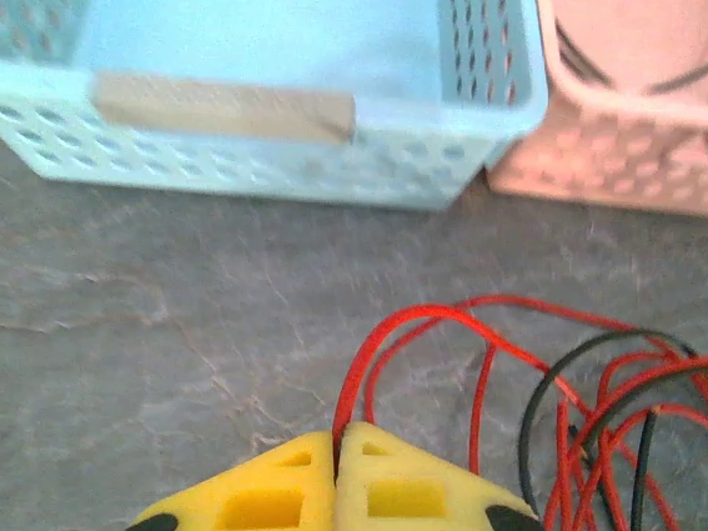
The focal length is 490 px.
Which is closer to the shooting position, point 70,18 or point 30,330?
point 30,330

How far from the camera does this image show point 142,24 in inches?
10.06

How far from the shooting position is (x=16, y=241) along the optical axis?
0.683ft

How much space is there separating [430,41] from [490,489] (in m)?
0.260

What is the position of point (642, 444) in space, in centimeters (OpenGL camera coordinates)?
(11.8, -7.3, -20.2)

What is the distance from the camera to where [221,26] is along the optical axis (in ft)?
0.857

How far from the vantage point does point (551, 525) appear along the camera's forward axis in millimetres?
191

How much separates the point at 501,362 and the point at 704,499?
0.098 metres

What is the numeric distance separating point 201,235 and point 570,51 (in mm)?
227

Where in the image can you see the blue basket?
[257,170]

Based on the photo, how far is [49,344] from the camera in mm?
195

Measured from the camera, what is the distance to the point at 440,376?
0.210 meters

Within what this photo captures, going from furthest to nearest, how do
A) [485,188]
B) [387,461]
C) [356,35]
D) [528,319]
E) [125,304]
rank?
[356,35], [485,188], [528,319], [125,304], [387,461]

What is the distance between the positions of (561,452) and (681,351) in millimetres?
80

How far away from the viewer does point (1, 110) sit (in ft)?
0.531

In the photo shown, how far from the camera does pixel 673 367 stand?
20.8 cm

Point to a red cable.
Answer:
(426, 317)

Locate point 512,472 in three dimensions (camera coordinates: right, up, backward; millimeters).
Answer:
(64, -84, -200)

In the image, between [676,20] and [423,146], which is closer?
[423,146]
